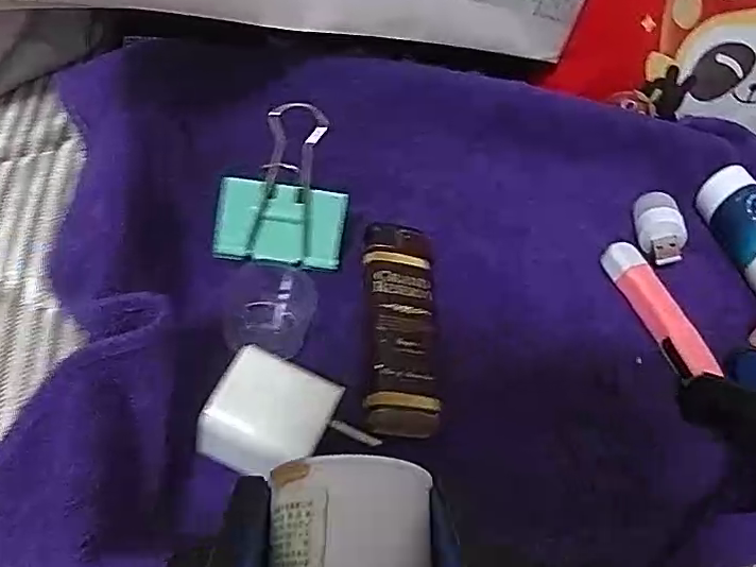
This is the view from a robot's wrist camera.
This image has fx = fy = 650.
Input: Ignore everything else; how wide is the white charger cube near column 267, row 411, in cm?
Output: 2.9
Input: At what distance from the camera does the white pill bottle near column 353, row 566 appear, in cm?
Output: 9.6
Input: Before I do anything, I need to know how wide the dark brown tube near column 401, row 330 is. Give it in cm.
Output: 2.3
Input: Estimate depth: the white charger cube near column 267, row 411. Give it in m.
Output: 0.161
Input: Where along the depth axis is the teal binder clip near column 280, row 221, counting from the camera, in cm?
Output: 21.7
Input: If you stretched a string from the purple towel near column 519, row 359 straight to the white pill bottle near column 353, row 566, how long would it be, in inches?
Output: 5.5
